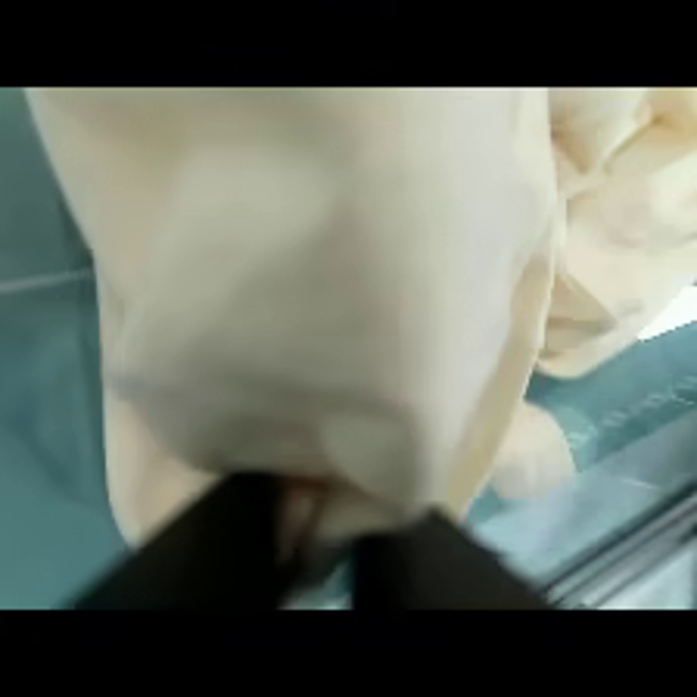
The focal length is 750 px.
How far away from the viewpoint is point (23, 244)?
0.574ft

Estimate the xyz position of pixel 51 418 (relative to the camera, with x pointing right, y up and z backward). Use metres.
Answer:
(-0.070, -0.015, -0.190)

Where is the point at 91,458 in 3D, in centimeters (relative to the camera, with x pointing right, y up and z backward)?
(-6.2, -2.6, -20.0)

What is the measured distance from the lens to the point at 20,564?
7.61 inches

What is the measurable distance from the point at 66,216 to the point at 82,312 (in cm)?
2.4

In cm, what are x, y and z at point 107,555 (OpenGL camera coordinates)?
(-6.1, -5.4, -20.9)

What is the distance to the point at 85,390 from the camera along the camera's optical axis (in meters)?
0.194

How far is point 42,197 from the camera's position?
17.5 cm

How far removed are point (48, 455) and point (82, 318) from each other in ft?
0.121

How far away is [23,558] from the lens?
19.5 centimetres

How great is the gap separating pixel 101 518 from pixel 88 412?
3.1 centimetres

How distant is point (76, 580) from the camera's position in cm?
20.5

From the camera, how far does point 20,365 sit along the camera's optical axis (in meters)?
0.182

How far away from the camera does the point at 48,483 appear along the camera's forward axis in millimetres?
194

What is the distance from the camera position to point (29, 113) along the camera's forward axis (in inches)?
6.61
